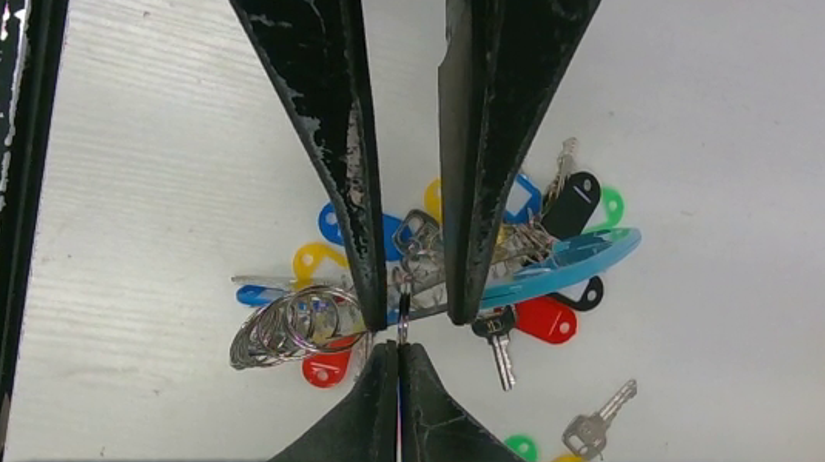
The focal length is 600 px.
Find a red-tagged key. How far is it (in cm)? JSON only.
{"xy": [548, 319], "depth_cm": 32.2}
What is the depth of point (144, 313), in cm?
28.8
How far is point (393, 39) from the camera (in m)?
0.293
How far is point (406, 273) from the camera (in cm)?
30.6
